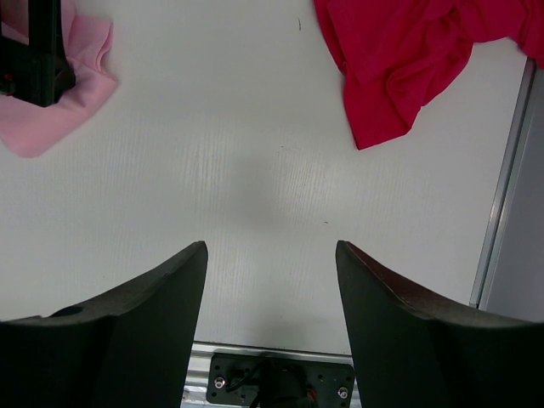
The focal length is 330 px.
Depth-wise, along the approach, the light pink cloth t-shirt seen at 31,127 lies in front of the fingers by 21.9 cm.
In the photo, the light pink cloth t-shirt seen at 31,127 is found to the left of the gripper.
Compared with the jaws, the crimson red cloth t-shirt seen at 399,51 is off to the right.
